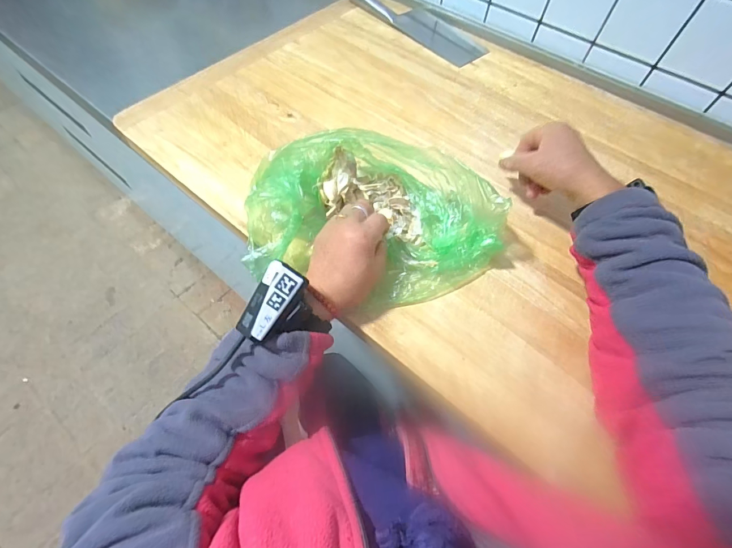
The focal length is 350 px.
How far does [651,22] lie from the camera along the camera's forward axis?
0.536m

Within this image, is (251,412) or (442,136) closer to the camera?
(251,412)

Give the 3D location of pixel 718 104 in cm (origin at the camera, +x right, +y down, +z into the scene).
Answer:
(54.3, -26.1, 54.3)

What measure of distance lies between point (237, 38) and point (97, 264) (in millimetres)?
1036

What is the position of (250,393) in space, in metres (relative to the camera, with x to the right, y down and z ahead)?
(-0.098, 0.101, 0.298)

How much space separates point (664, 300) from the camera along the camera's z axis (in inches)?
12.11

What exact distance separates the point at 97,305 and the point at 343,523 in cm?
142.3

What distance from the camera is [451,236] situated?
1.357ft

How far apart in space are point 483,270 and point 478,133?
24.9cm

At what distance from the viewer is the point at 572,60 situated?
628 millimetres

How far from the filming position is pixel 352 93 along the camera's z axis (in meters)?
0.583

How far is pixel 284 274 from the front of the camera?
0.299 m

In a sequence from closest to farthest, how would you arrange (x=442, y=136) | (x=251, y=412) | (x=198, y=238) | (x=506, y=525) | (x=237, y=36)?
(x=506, y=525)
(x=251, y=412)
(x=442, y=136)
(x=237, y=36)
(x=198, y=238)

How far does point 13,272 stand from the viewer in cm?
136.8

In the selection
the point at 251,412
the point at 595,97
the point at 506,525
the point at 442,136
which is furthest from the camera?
the point at 595,97

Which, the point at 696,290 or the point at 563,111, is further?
the point at 563,111

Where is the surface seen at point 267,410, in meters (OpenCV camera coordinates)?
(-0.084, 0.116, 0.301)

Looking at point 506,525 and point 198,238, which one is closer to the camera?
point 506,525

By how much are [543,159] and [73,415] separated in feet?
4.758

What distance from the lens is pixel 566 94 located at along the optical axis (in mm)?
600

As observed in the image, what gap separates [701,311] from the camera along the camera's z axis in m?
0.296

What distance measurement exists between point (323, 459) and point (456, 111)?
53.1 centimetres

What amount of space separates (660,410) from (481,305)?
0.170 meters
